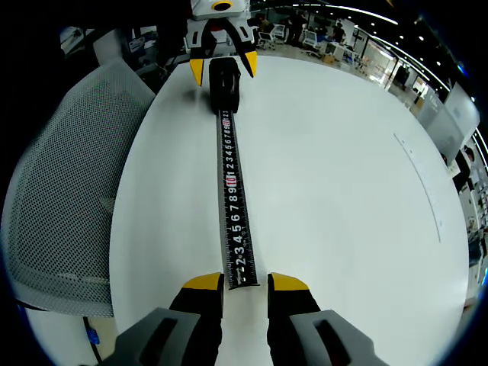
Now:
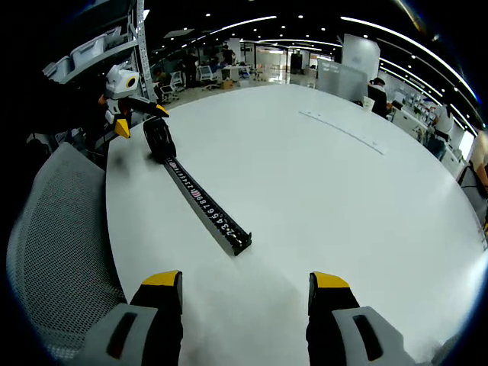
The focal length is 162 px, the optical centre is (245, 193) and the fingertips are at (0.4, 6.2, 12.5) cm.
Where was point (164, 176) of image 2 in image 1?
[210, 132]
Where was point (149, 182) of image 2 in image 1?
[193, 131]
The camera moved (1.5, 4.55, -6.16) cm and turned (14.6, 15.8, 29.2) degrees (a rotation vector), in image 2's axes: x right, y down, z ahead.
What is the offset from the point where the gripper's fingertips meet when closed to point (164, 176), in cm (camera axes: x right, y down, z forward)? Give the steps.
Same point in image 1: (210, 132)
Lens distortion: small
With the camera's turn undone = (210, 132) rotated by (-14.6, -15.8, -29.2) degrees = (146, 208)
Parallax in y = 208 - 176 = 32 px
Pixels from centre = 208 - 193 = 15 px
Depth = (focal length * move down - pixels from centre * move ahead) / parallax = (162 * 4.55 - 15 * (-6.16)) / 32 = (737.1 - (-92.4)) / 32 = 829.5 / 32 = 25.9 cm
Right of the camera: about -14.4 cm
Down from the camera: about -3.0 cm
Offset = (right, down, depth) - fingertips = (-14.4, -3.0, 25.9) - (0.4, 6.2, 12.5) = (-14.8, -9.2, 13.4) cm
Is that point where the fingertips would close? no
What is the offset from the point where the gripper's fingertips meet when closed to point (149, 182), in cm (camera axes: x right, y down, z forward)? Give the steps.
Same point in image 1: (193, 131)
Lens distortion: large, but it has little effect on this depth
With the camera's turn undone = (193, 131) rotated by (-14.6, -15.8, -29.2) degrees = (126, 216)
Parallax in y = 216 - 182 = 34 px
Pixels from centre = 216 - 193 = 23 px
Depth = (focal length * move down - pixels from centre * move ahead) / parallax = (162 * 4.55 - 23 * (-6.16)) / 34 = (737.1 - (-141.68)) / 34 = 878.78 / 34 = 25.8 cm
Right of the camera: about -17.5 cm
Down from the camera: about -2.0 cm
Offset = (right, down, depth) - fingertips = (-17.5, -2.0, 25.8) - (0.4, 6.2, 12.5) = (-17.9, -8.2, 13.3) cm
Is that point where the fingertips would close? no
